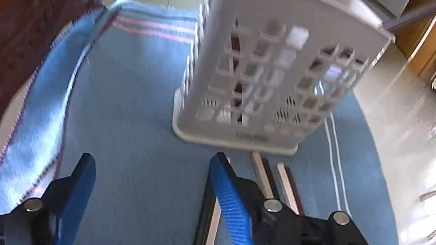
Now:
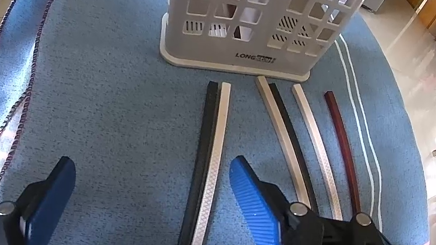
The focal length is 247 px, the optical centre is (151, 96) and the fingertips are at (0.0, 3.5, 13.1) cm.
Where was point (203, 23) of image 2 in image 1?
[213, 111]
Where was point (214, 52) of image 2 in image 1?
[219, 132]
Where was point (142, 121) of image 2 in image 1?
[155, 188]
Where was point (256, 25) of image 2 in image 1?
[256, 114]
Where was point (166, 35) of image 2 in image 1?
[179, 115]
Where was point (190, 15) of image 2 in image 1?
[204, 104]
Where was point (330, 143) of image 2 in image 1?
[310, 206]
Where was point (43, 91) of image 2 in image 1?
[71, 157]
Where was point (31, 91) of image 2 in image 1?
[62, 156]
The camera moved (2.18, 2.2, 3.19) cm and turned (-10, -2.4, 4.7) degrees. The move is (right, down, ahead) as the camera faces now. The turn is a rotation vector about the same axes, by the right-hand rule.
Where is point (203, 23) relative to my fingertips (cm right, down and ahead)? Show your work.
Same point in image 1: (213, 111)
Lens distortion: too large to triangulate
Depth by eye ≈ 15.2 cm
Right of the camera ≈ 3.4 cm
Down from the camera ≈ -4.8 cm
From the fingertips = (right, down, depth) − fingertips = (3.4, -4.8, 15.2) − (0.0, 3.5, 13.1) = (3.4, -8.3, 2.1) cm
If I closed now, would that point be between the fingertips? no
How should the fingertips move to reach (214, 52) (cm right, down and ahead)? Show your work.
Same point in image 1: (219, 132)
Lens distortion: too large to triangulate
Depth by eye ≈ 17.4 cm
Right of the camera ≈ 4.6 cm
Down from the camera ≈ -3.2 cm
From the fingertips = (right, down, depth) − fingertips = (4.6, -3.2, 17.4) − (0.0, 3.5, 13.1) = (4.6, -6.7, 4.3) cm
If I closed now, would that point be between the fingertips? no
